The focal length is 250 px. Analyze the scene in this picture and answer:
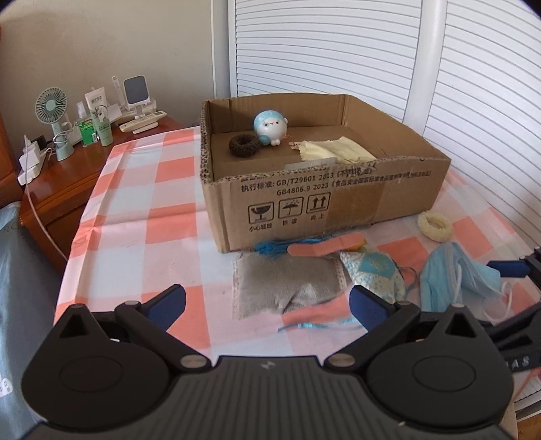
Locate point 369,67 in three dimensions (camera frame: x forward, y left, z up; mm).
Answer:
(465, -233, 368)

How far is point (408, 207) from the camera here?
0.243 meters

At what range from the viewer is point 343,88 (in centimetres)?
55.3

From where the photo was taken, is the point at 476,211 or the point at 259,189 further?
the point at 476,211

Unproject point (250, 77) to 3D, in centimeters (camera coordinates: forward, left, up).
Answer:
(80.9, 6.6, 55.0)

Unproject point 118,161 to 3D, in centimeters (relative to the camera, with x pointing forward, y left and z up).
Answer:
(35.2, 24.6, 10.8)

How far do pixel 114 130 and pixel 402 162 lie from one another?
73.1 cm

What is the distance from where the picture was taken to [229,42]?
2.568 feet

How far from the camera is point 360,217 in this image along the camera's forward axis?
0.231 metres

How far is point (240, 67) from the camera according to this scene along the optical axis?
0.818 m

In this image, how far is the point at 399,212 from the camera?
0.245 meters

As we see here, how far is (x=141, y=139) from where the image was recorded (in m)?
0.410

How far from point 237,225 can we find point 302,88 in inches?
24.68

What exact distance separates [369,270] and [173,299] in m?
0.142

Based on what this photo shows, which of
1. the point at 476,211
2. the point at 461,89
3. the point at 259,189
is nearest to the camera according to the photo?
the point at 259,189

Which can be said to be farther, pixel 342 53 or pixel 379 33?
pixel 342 53

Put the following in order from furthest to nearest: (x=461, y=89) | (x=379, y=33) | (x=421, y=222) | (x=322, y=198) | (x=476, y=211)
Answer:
(x=379, y=33) > (x=461, y=89) > (x=476, y=211) > (x=421, y=222) > (x=322, y=198)

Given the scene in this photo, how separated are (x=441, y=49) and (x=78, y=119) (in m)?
0.860

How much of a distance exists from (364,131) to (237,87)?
2.356 feet

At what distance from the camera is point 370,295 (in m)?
0.112

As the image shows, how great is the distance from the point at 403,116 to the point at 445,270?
15.56 inches

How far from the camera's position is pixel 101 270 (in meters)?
0.202

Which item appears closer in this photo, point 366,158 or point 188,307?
point 188,307
